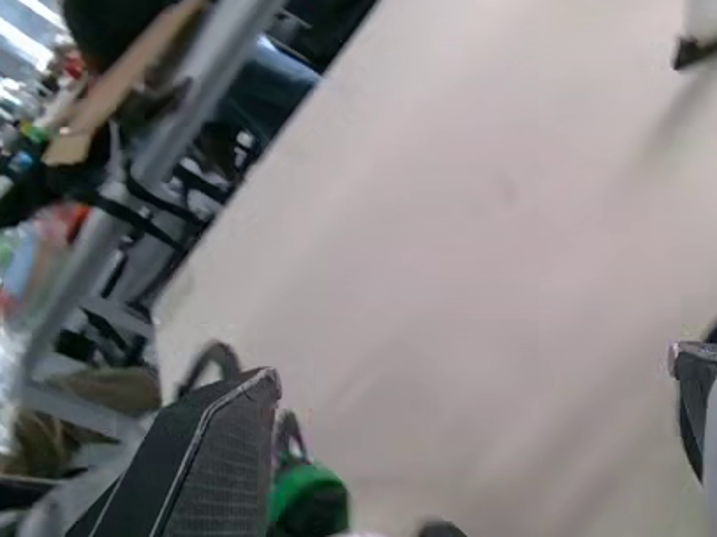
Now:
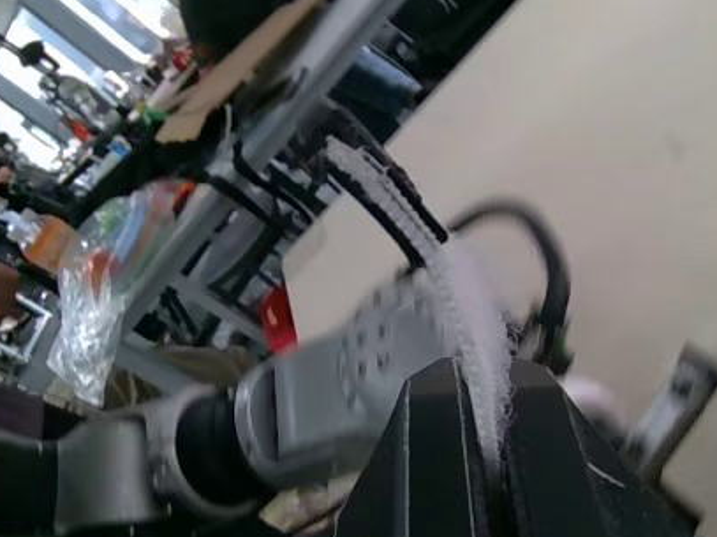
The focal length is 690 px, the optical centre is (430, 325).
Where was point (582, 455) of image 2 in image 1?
on the gripper
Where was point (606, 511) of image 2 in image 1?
on the gripper
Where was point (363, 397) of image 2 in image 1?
hidden
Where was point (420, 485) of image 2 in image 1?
on the gripper
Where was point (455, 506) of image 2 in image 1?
on the gripper
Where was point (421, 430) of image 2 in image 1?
on the gripper
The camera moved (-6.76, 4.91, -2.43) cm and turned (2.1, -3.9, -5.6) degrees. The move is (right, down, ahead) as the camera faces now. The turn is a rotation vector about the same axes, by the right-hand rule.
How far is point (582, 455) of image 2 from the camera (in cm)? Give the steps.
Match in image 1: it moves with the camera, so can't triangulate
Depth ≈ 7.2 cm
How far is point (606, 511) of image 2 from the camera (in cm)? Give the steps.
Match in image 1: it moves with the camera, so can't triangulate
Depth ≈ 6.6 cm
